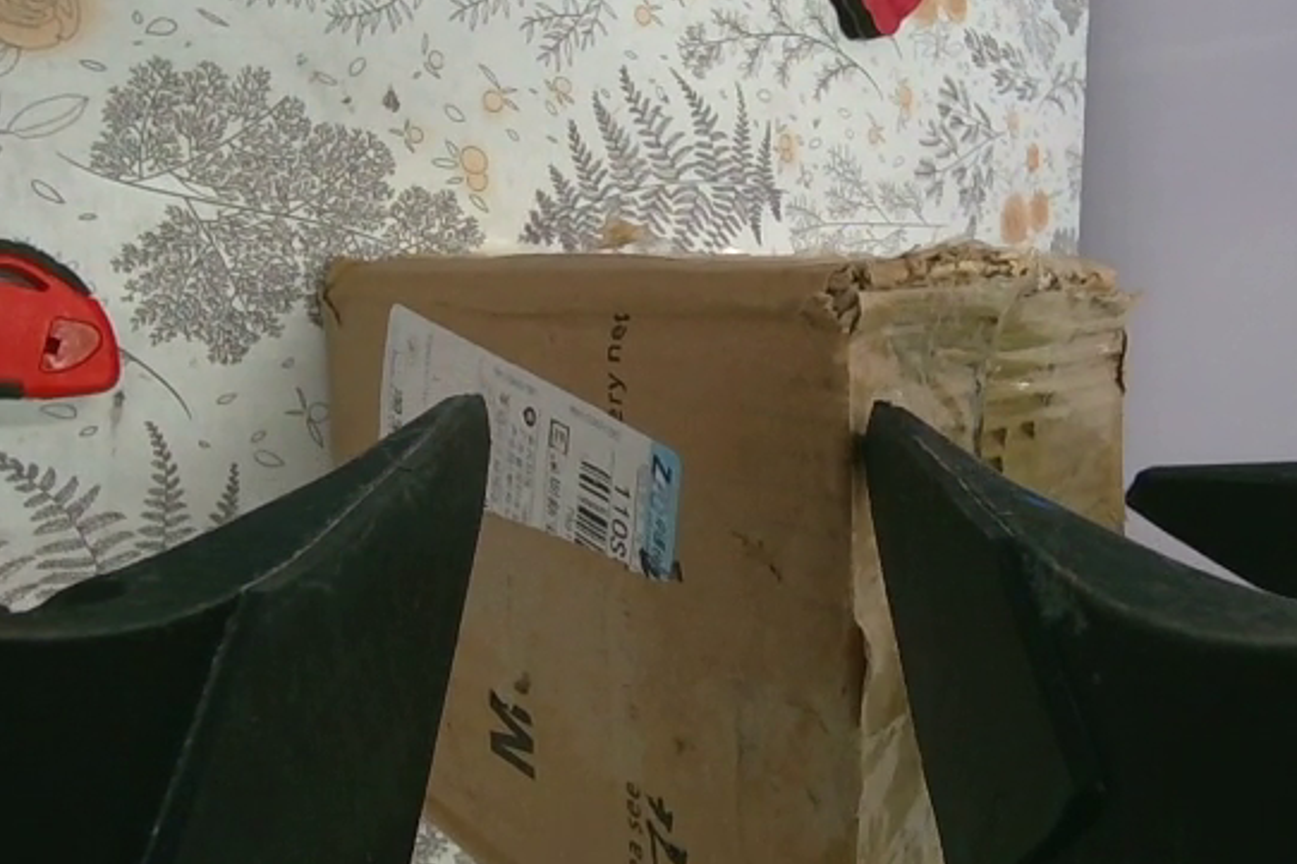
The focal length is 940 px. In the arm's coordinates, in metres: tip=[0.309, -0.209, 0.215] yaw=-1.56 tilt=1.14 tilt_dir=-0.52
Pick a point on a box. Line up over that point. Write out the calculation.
Box: pixel (707, 721)
Going straight down, the gripper lands at: (206, 377)
Gap right in the image ≈ 0.025 m
Gap up in the image ≈ -0.059 m
Image right, in the arm's axes = (cos(yaw), sin(yaw)) = (cos(-1.56), sin(-1.56)) = (0.011, -1.000)
Image up, in the arm's axes = (-sin(yaw), cos(yaw)) = (1.000, 0.011)
Move = gap right * image right + gap up * image up = 0.025 * (0.011, -1.000) + (-0.059) * (1.000, 0.011) = (-0.059, -0.026) m
New position = tip + move = (0.309, -0.209) + (-0.059, -0.026) = (0.250, -0.235) m
Length of the move = sqrt((-0.059)^2 + (-0.026)^2) = 0.064 m
Lined up before the move (within 0.02 m)? 0.064 >= 0.02, so no
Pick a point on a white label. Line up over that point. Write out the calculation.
White label: pixel (585, 479)
Going straight down, the gripper lands at: (206, 377)
Gap right in the image ≈ 0.024 m
Gap up in the image ≈ -0.017 m
Image right, in the arm's axes = (cos(yaw), sin(yaw)) = (cos(-1.56), sin(-1.56)) = (0.011, -1.000)
Image up, in the arm's axes = (-sin(yaw), cos(yaw)) = (1.000, 0.011)
Move = gap right * image right + gap up * image up = 0.024 * (0.011, -1.000) + (-0.017) * (1.000, 0.011) = (-0.017, -0.024) m
New position = tip + move = (0.309, -0.209) + (-0.017, -0.024) = (0.292, -0.233) m
Length of the move = sqrt((-0.017)^2 + (-0.024)^2) = 0.029 m
Lined up before the move (within 0.02 m)? 0.029 >= 0.02, so no
